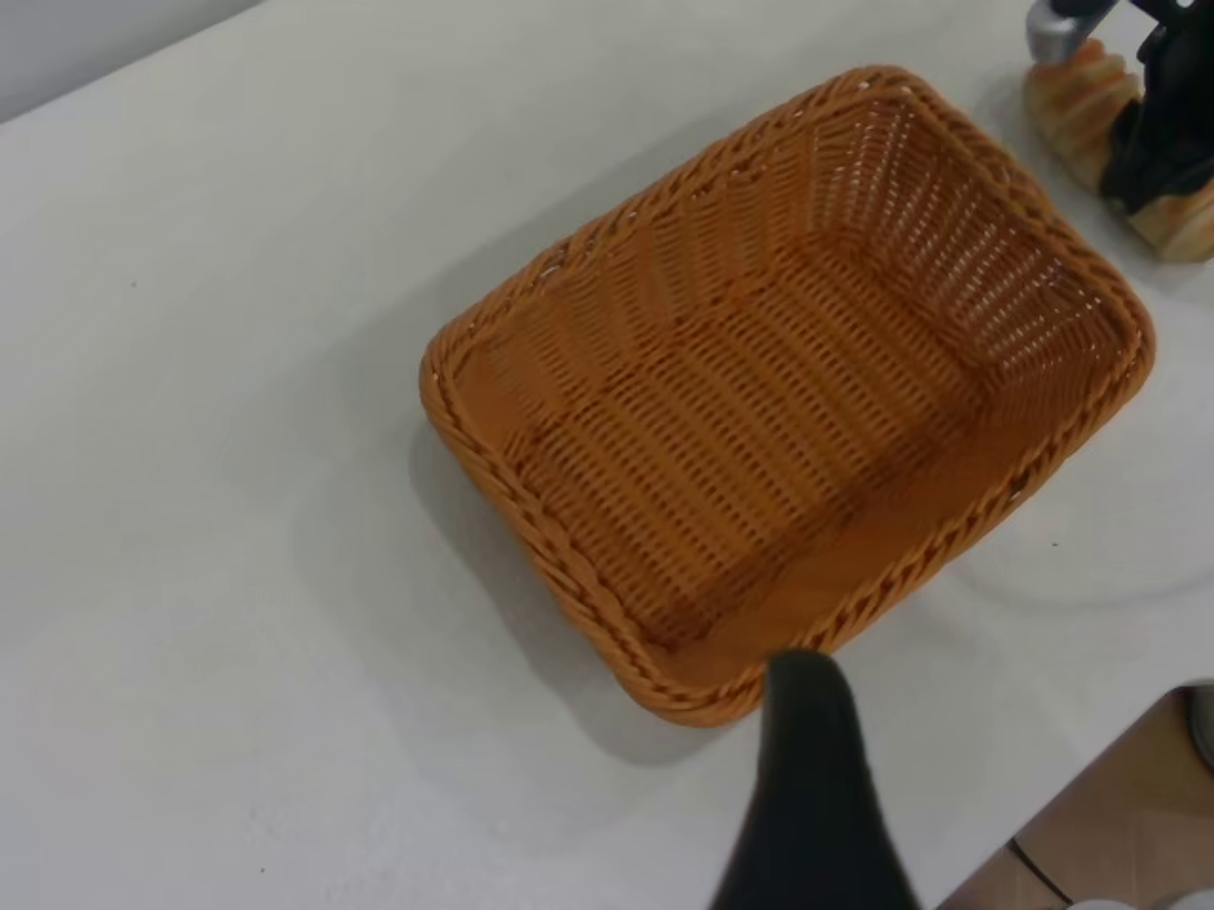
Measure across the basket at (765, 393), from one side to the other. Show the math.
Physical size ≈ 19.6 cm
Edges: (655, 184), (934, 572)
Size in the image = √((934 - 655)² + (572 - 184)²) = 478 px
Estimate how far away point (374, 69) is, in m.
0.628
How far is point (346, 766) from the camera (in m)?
0.468
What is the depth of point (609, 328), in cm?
52.3
